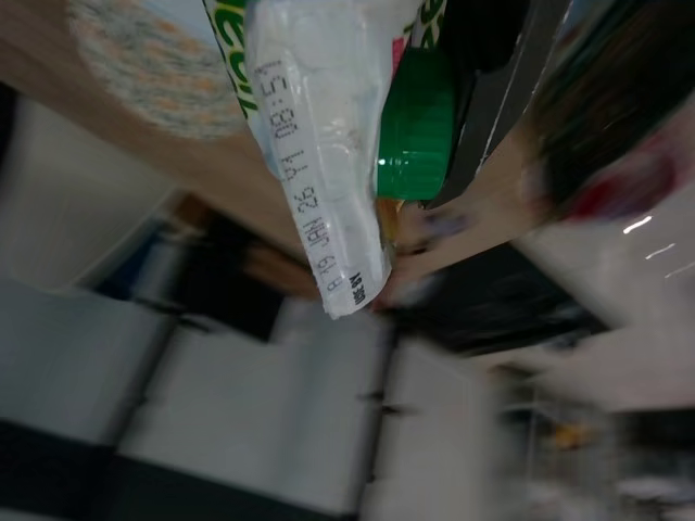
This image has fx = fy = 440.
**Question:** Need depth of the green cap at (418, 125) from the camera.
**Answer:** The green cap at (418, 125) sits about 6.9 centimetres away.

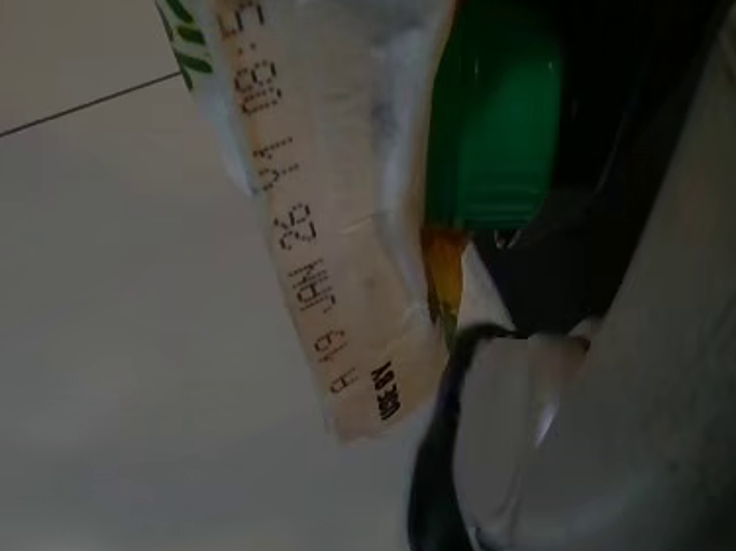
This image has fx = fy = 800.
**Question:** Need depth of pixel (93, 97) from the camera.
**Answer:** Pixel (93, 97) sits about 68.2 centimetres away.

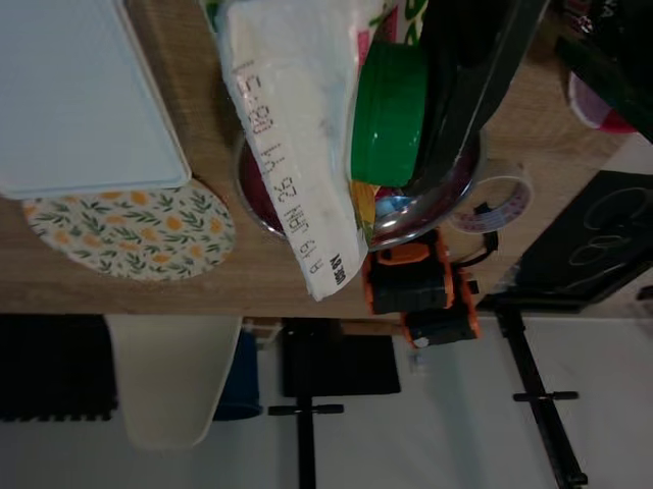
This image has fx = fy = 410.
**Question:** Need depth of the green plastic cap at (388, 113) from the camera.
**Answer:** The green plastic cap at (388, 113) sits about 7.3 centimetres away.

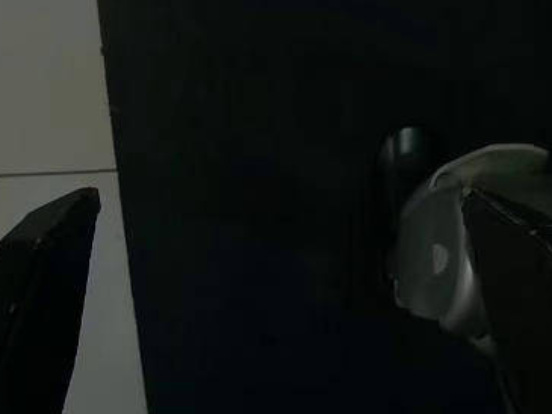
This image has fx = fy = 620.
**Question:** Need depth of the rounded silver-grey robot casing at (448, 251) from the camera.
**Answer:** The rounded silver-grey robot casing at (448, 251) sits about 29.8 centimetres away.

